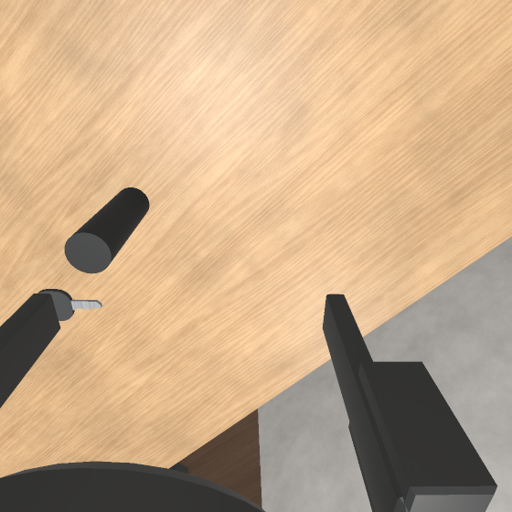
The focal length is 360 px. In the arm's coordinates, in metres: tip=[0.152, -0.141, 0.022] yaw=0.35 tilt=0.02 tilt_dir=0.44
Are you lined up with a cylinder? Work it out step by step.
Cylinder: pixel (106, 231)
Going straight down, the gripper lands at: (212, 217)
Gap right in the image ≈ -0.045 m
Gap up in the image ≈ 0.017 m (measured parallel to the ground, though from here the point appears below the landing spot)
Image right, in the arm's axes = (cos(yaw), sin(yaw)) = (cos(0.35), sin(0.35)) = (0.939, 0.343)
Image up, in the arm's axes = (-sin(yaw), cos(yaw)) = (-0.343, 0.939)
Move = gap right × image right + gap up × image up = -0.045 × (0.939, 0.343) + 0.017 × (-0.343, 0.939) = (-0.048, 0.001) m
New position = tip + move = (0.152, -0.141) + (-0.048, 0.001) = (0.104, -0.140) m
Distance to move = √((-0.048)² + 0.001²) = 0.048 m
Lined up (within 0.02 m)? 0.048 ≥ 0.02, so no
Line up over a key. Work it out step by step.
Key: pixel (69, 304)
Going straight down, the gripper lands at: (212, 217)
Gap right in the image ≈ -0.108 m
Gap up in the image ≈ -0.066 m
Image right, in the arm's axes = (cos(yaw), sin(yaw)) = (cos(0.35), sin(0.35)) = (0.939, 0.343)
Image up, in the arm's axes = (-sin(yaw), cos(yaw)) = (-0.343, 0.939)
Move = gap right × image right + gap up × image up = -0.108 × (0.939, 0.343) + (-0.066) × (-0.343, 0.939) = (-0.079, -0.099) m
New position = tip + move = (0.152, -0.141) + (-0.079, -0.099) = (0.073, -0.240) m
Distance to move = √((-0.079)² + (-0.099)²) = 0.127 m
Lined up before the move (within 0.02 m)? 0.127 ≥ 0.02, so no
